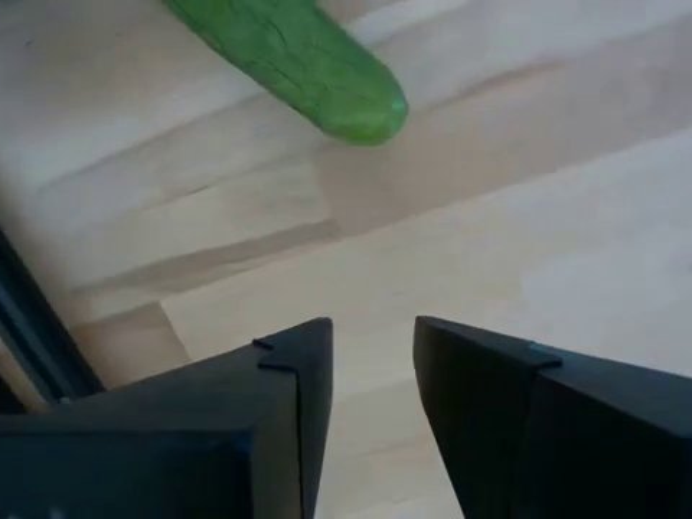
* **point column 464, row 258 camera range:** 9.6 inches
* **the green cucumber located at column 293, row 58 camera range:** 6.8 inches
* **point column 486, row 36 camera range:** 8.1 inches
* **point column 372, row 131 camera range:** 7.4 inches
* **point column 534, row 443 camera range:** 2.4 inches
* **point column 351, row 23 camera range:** 8.0 inches
